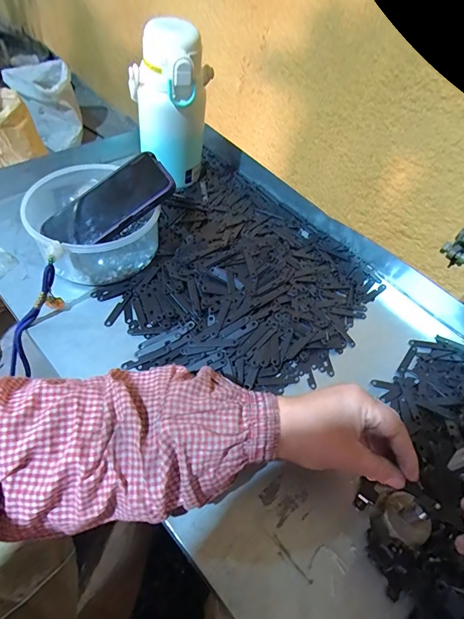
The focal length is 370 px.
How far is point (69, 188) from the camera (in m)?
0.42
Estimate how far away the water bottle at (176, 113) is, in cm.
51.0
